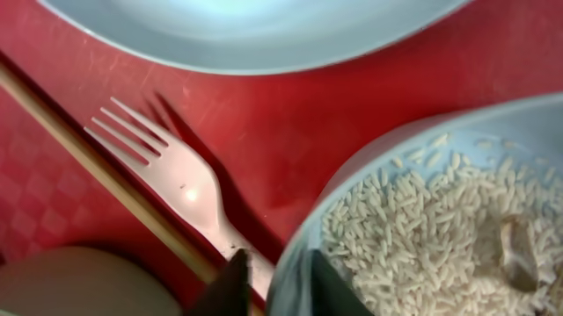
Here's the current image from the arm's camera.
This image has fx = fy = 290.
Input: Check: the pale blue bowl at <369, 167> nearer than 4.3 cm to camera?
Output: No.
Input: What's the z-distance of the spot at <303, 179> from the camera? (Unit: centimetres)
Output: That's 10.8 cm.
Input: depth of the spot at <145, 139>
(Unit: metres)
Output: The spot at <145, 139> sits about 0.106 m away.
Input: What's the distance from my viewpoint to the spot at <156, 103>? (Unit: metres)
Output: I'd estimate 0.107 m.
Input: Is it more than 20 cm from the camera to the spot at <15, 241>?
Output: No.
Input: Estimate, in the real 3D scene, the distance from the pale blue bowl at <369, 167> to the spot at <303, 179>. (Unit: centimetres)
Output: About 2.7 cm.
